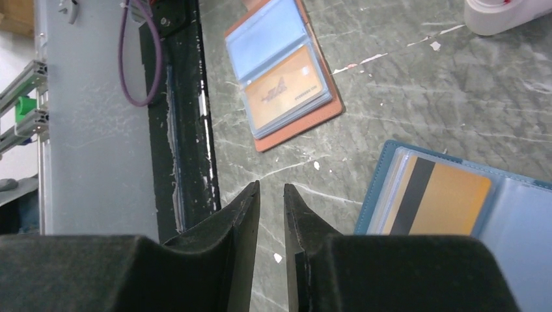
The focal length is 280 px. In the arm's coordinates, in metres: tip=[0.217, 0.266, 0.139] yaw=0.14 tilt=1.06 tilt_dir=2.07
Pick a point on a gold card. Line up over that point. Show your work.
Gold card: at (288, 84)
Where the gripper would land: (352, 185)
Error right in the image ≈ -0.057 m
Error up in the image ≈ 0.100 m
Image right, in the arm's axes = (cos(yaw), sin(yaw)) = (cos(0.14), sin(0.14)) = (0.990, 0.140)
Image up, in the arm's axes = (-sin(yaw), cos(yaw)) = (-0.140, 0.990)
Move = error right · image right + error up · image up = -0.057 · (0.990, 0.140) + 0.100 · (-0.140, 0.990) = (-0.070, 0.091) m
New position = tip + move = (0.217, 0.266) + (-0.070, 0.091) = (0.147, 0.357) m
Length of the move = √((-0.070)² + 0.091²) = 0.115 m
Lined up before moving (within 0.02 m)? 0.115 ≥ 0.02, so no
